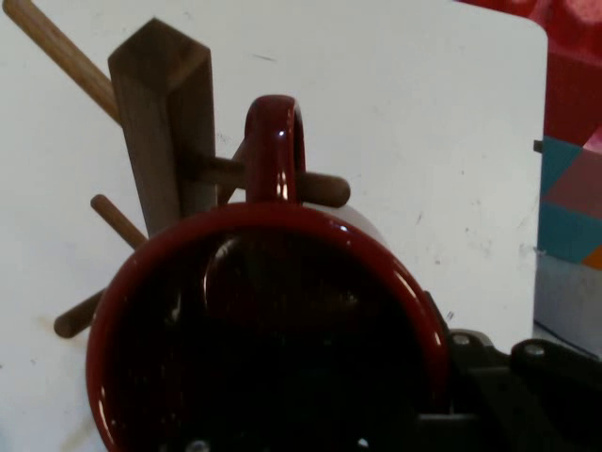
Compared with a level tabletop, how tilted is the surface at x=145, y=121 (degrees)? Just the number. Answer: 87
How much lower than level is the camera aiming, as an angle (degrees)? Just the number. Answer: 59
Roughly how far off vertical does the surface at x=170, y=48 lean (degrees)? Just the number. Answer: 85
